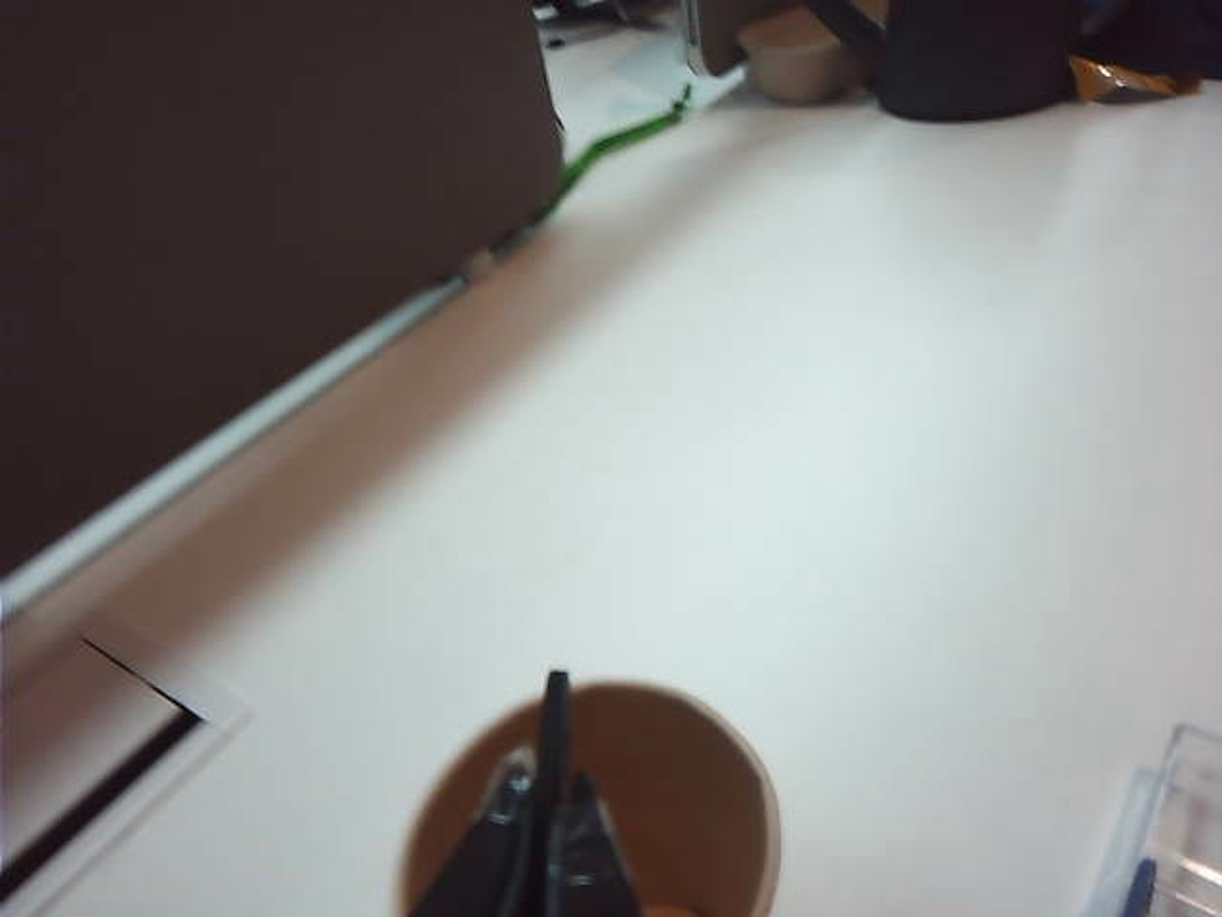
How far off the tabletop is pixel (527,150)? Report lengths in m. Approximately 0.063 metres.
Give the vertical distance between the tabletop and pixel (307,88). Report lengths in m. Approximately 0.151 metres.
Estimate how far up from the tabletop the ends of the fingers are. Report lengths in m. Approximately 0.162 metres.
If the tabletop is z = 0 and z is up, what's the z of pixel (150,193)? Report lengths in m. Approximately 0.139 metres.
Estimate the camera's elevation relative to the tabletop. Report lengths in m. Approximately 0.249 metres.
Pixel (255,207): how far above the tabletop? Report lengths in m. Approximately 0.112 metres.
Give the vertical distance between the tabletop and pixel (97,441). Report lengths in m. Approximately 0.055 metres.
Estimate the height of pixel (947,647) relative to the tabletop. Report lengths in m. Approximately 0.000 metres.
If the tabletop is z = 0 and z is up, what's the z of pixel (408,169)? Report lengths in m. Approximately 0.092 metres.
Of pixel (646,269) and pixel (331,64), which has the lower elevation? Pixel (646,269).
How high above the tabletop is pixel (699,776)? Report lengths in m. Approximately 0.076 metres.
